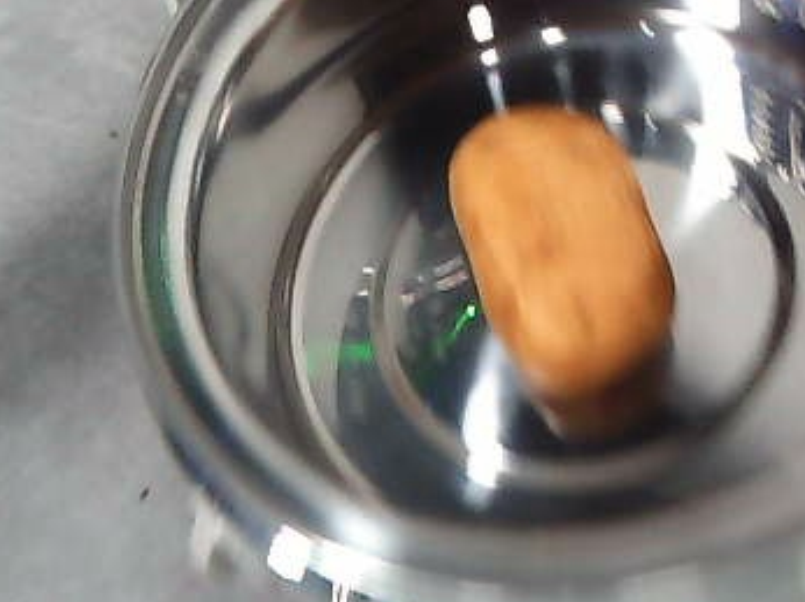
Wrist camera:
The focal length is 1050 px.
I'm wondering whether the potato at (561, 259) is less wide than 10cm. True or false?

True.

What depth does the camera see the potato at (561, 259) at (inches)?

11.5in.

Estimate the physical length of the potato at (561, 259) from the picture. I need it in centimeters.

10.8cm.

